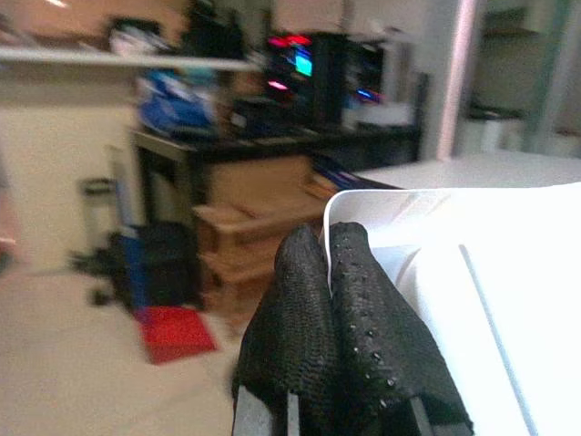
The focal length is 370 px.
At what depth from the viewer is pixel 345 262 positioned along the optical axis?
7.4 cm

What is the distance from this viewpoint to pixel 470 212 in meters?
0.128

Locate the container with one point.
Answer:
[473,274]

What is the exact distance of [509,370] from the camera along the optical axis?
0.101m

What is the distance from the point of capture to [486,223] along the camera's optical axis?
13.2 cm

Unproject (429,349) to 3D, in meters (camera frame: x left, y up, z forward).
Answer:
(-0.023, -0.022, 0.062)

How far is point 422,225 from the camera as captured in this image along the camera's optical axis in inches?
5.01

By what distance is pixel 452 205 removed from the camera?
0.125m

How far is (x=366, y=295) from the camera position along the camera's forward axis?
0.065 metres

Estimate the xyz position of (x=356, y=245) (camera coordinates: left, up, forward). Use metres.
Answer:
(-0.014, -0.006, 0.080)

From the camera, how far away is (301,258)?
0.245ft
